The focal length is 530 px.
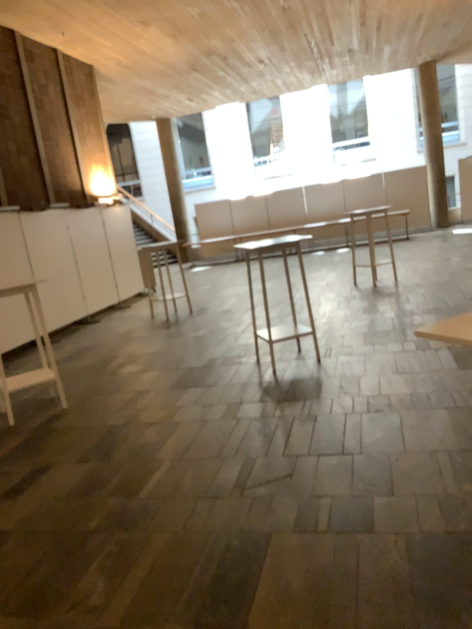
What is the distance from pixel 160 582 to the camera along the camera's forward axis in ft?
7.53

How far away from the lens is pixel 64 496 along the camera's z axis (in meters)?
3.20

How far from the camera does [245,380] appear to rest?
478 cm

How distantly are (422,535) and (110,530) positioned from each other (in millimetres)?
1544

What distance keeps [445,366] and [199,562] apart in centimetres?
285

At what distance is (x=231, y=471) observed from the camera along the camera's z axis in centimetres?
318

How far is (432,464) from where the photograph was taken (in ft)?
9.58

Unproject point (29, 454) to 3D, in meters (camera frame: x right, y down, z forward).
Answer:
(-1.51, 1.08, 3.89)

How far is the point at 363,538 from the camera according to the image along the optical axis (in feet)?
7.78

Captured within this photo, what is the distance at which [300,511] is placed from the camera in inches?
105

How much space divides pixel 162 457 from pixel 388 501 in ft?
5.03

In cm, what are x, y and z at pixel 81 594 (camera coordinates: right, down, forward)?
(-67, 125, 230)

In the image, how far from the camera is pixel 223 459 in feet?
11.0

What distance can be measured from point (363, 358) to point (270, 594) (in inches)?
117

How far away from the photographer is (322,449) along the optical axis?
330cm

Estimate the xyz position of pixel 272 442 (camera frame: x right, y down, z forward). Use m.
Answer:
(0.25, 0.90, 3.51)
